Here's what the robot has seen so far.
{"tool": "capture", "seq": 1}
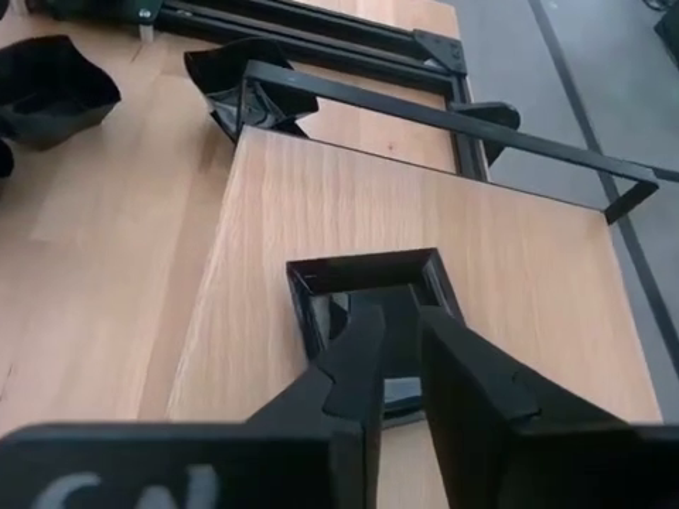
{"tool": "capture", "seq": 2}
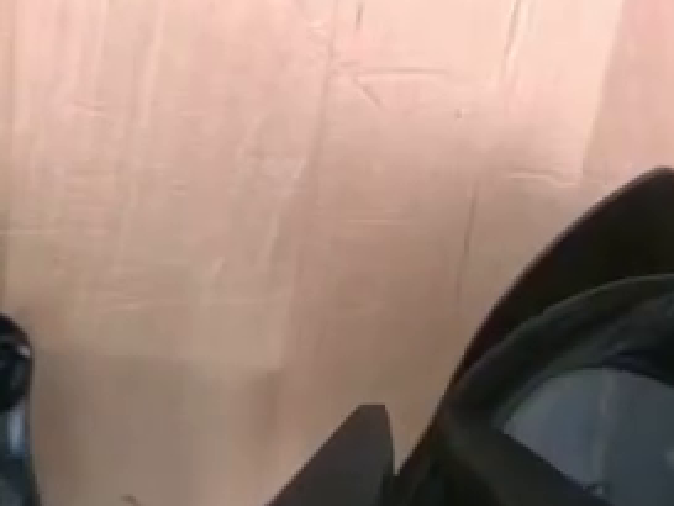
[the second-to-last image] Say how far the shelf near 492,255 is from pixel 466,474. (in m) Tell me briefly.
About 0.165 m, straight-line.
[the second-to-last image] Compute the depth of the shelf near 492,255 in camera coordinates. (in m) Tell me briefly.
Estimated at 0.224 m.
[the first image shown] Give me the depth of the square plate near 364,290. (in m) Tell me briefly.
The depth is 0.188 m.
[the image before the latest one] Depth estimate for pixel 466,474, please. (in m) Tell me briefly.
About 0.072 m from the camera.
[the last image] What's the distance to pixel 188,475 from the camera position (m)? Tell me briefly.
It's roughly 0.145 m from the lens.
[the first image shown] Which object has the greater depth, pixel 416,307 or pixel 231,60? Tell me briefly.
I think pixel 231,60.
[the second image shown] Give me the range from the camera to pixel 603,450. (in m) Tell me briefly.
It's roughly 0.122 m from the lens.
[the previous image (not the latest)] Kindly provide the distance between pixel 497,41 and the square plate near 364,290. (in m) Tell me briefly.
Approximately 2.305 m.
